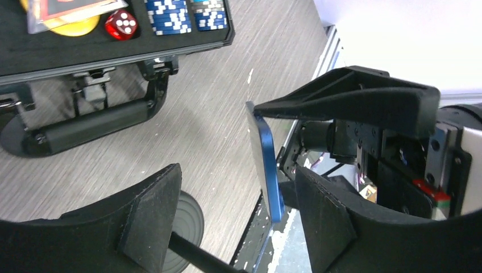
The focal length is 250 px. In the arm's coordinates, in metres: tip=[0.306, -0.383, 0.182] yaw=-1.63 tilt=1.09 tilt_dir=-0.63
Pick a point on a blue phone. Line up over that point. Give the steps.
Blue phone: at (260, 131)
Going straight down, the gripper lands at: (126, 151)
Error right in the picture ≈ 0.017 m
Error up in the picture ≈ 0.022 m
Picture right, in the arm's axes = (cos(yaw), sin(yaw)) = (cos(-1.63), sin(-1.63)) = (-0.059, -0.998)
Picture up, in the arm's axes = (-sin(yaw), cos(yaw)) = (0.998, -0.059)
Move = error right × picture right + error up × picture up = 0.017 × (-0.059, -0.998) + 0.022 × (0.998, -0.059) = (0.021, -0.018) m
Target = tip + move = (0.306, -0.383) + (0.021, -0.018) = (0.327, -0.401) m
Length of the move = √(0.021² + (-0.018)²) = 0.028 m
Lined up before moving (within 0.02 m)? 0.028 ≥ 0.02, so no
